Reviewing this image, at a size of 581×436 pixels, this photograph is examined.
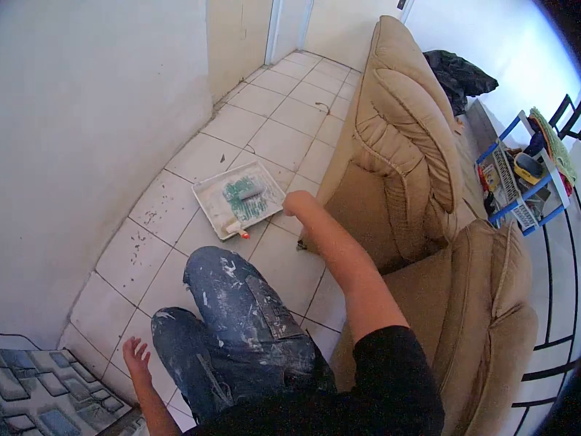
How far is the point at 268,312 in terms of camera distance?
439 mm

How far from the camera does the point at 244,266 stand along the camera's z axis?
50.5cm

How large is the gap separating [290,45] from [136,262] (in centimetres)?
219.6

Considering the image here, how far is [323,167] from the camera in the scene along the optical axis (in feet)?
3.851

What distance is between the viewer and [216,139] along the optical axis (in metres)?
1.118

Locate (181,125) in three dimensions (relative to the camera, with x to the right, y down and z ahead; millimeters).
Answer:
(-527, -463, 939)

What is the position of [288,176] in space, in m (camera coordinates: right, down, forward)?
(-0.010, -0.204, 1.078)

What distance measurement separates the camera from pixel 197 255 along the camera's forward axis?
477 mm

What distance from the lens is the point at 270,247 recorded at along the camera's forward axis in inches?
35.78

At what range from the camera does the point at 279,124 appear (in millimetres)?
1254

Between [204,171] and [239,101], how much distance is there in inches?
24.94

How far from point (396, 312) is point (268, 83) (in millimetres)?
1676

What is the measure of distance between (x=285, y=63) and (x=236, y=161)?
129.3 cm

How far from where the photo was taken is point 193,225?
2.897 ft

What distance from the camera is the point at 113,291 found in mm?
665

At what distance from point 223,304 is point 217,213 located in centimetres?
56.1

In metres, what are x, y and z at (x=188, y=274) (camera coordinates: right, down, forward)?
(-0.237, 0.133, 0.473)
